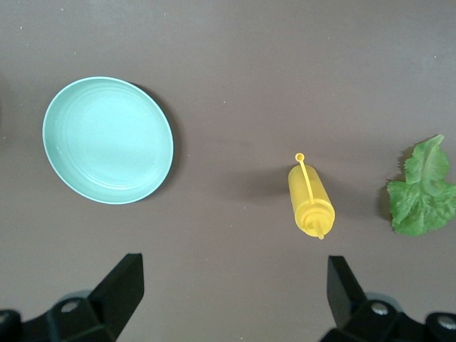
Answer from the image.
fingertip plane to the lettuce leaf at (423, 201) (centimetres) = 33.4
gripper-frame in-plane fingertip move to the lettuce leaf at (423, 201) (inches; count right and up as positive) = [11.1, -2.6]
